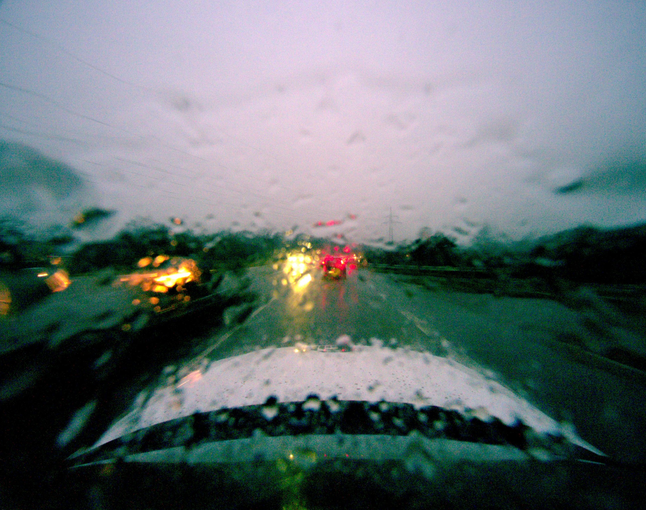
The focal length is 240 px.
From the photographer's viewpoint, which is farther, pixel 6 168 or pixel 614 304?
pixel 614 304

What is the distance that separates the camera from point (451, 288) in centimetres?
1106

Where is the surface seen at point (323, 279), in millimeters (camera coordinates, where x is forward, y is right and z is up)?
(13815, -211, -1468)

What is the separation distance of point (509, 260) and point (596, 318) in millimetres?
17024

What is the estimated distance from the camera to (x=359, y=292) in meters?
9.40

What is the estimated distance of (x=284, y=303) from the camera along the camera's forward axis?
7523mm

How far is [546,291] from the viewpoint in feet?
32.6

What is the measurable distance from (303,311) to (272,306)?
3.86 ft

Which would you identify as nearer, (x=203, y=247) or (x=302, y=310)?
(x=302, y=310)

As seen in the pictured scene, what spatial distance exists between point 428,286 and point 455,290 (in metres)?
1.15

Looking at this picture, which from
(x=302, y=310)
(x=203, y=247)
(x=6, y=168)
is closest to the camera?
(x=6, y=168)

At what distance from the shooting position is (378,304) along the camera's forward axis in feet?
24.4

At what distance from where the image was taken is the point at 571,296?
30.3 ft

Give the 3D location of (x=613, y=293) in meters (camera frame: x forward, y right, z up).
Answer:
(9.60, 11.36, -1.55)

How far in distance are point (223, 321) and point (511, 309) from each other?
7.91 metres

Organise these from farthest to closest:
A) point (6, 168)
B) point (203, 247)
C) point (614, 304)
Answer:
point (203, 247), point (614, 304), point (6, 168)

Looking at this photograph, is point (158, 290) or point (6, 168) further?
point (158, 290)

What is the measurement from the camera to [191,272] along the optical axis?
1074cm

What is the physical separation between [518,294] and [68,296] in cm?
1802

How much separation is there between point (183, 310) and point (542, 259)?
2514cm

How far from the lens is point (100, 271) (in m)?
38.8

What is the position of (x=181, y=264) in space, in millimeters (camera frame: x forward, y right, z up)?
(10407, -6275, -469)

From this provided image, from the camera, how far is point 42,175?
8.89 feet
